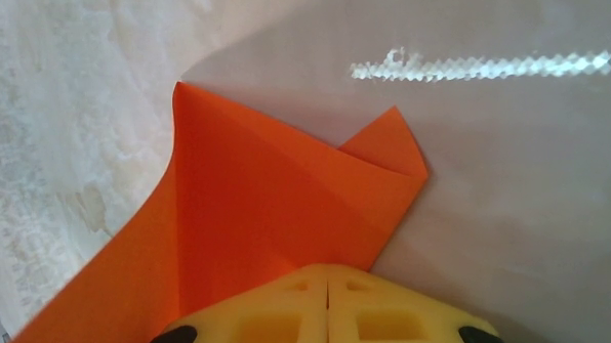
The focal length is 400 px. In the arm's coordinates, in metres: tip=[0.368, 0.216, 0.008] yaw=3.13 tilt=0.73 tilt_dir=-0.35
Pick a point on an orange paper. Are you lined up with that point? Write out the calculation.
Orange paper: pixel (256, 201)
Going straight down, the gripper lands at: (332, 282)
Offset right in the picture ~ -0.021 m
Offset up in the picture ~ 0.016 m
Picture right, in the arm's axes = (cos(yaw), sin(yaw)) = (cos(3.13), sin(3.13)) = (-1.000, 0.012)
Picture up, in the arm's axes = (-sin(yaw), cos(yaw)) = (-0.012, -1.000)
Move = offset right * picture right + offset up * picture up = -0.021 * (-1.000, 0.012) + 0.016 * (-0.012, -1.000) = (0.021, -0.016) m
Target = tip + move = (0.368, 0.216) + (0.021, -0.016) = (0.389, 0.200) m
Distance to move = sqrt(0.021**2 + (-0.016)**2) = 0.026 m
Lined up (within 0.02 m)? 0.026 >= 0.02, so no
